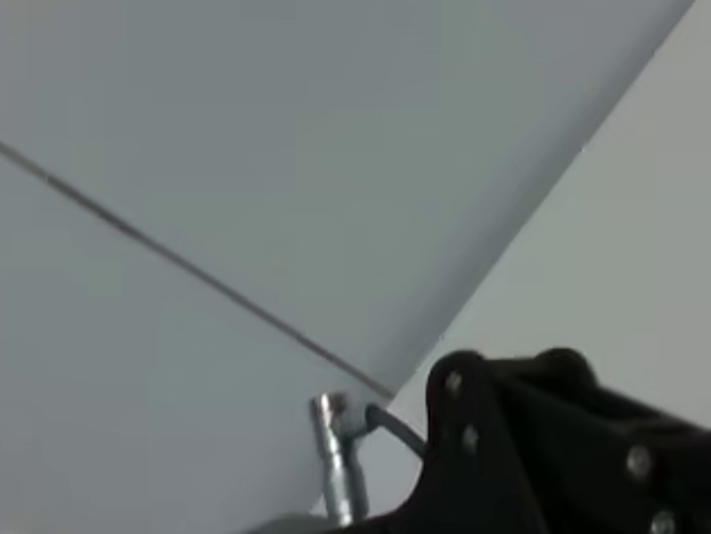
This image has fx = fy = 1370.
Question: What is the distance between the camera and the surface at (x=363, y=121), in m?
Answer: About 0.685 m

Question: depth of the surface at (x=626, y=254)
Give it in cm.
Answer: About 63.0 cm

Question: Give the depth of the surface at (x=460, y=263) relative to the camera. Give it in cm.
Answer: About 72.7 cm

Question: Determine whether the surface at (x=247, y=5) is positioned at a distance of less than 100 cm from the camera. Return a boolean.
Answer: True

